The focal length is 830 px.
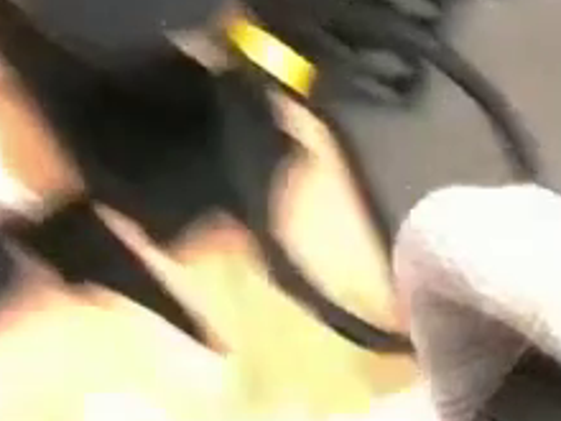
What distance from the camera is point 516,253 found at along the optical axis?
0.292 feet

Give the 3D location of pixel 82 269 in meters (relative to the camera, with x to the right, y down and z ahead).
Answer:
(-0.070, 0.022, 0.339)

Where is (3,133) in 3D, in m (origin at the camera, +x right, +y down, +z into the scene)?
(-0.179, -0.052, 0.624)

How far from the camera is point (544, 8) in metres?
2.259

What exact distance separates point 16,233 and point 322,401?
248 mm

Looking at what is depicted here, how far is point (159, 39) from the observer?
0.251 metres

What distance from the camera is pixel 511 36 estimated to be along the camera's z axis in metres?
2.125

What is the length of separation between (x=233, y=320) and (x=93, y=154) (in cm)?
26.6

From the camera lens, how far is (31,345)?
523mm

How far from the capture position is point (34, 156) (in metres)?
0.617

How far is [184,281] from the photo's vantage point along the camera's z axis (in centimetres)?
56.9

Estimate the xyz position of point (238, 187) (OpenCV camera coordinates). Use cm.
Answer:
(-1.2, -0.8, 29.5)

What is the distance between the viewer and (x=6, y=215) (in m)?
0.345

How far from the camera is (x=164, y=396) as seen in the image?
511 millimetres

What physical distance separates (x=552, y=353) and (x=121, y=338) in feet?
1.541
